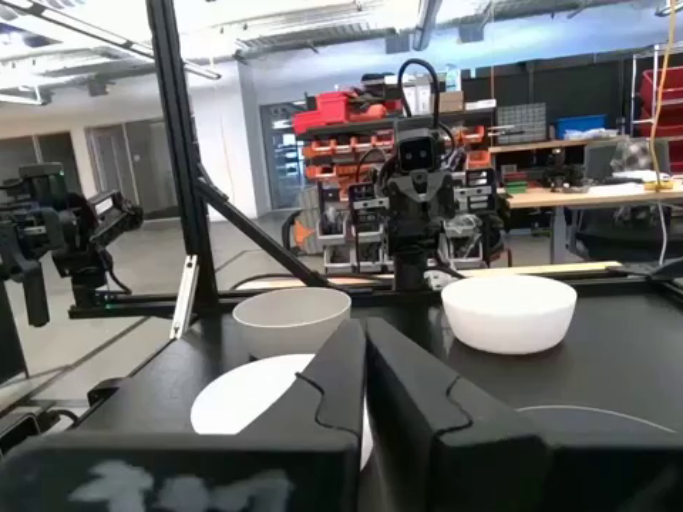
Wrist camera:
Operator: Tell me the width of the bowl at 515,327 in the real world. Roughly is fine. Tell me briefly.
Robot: roughly 15 centimetres
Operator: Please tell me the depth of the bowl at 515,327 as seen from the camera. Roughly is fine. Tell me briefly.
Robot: I'd estimate 55 centimetres.
